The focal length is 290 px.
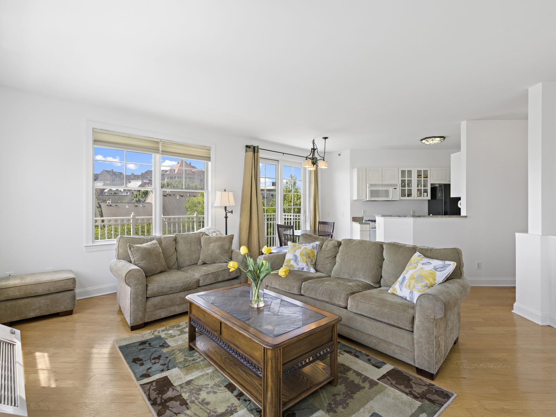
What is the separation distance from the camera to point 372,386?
6.64ft

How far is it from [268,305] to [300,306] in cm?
25

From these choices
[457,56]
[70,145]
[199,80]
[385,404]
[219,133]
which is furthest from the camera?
[219,133]

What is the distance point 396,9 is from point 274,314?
2.31m

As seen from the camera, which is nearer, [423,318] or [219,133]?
[423,318]

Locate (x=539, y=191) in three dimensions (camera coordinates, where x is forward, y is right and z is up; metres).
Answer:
(3.29, 2.98, 0.20)

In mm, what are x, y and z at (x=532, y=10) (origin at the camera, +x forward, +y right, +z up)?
(2021, 1775, 1380)

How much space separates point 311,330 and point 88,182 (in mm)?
3658

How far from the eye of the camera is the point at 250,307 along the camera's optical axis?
2.27 meters

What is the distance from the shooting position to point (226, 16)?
6.77ft

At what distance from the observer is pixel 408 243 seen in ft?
15.8

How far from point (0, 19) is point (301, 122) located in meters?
3.56

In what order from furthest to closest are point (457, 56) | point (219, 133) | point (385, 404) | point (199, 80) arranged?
point (219, 133)
point (199, 80)
point (457, 56)
point (385, 404)

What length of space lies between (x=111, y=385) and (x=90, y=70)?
2.88 meters

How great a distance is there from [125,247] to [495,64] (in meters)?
4.46

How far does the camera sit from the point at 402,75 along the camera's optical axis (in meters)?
3.03

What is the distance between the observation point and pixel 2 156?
338 cm

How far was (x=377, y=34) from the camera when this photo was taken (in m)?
2.28

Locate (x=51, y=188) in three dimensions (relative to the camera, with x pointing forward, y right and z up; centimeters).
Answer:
(369, -287, 25)

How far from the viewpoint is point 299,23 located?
215cm

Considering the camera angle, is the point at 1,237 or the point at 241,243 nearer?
the point at 1,237

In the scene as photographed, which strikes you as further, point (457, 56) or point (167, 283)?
point (167, 283)

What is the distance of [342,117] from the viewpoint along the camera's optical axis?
4.49 metres
